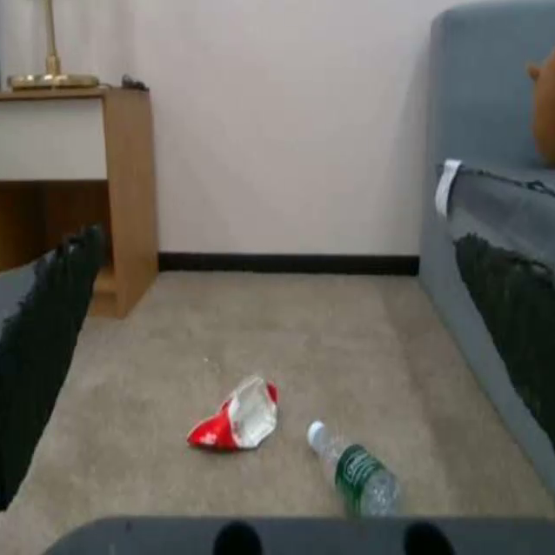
Longest side of the red-white wrapper near 233,425 — how long, in centimeters? A rough figure will do.
=> about 14 centimeters
If I'm looking through this camera, how far away is the red-white wrapper near 233,425, in centimeters? A rough figure will do.
=> about 69 centimeters
I'm wondering how far the red-white wrapper near 233,425 is from the small green-labelled bottle near 357,472. (Unit: centimeters) A rough figure will do.
=> about 21 centimeters
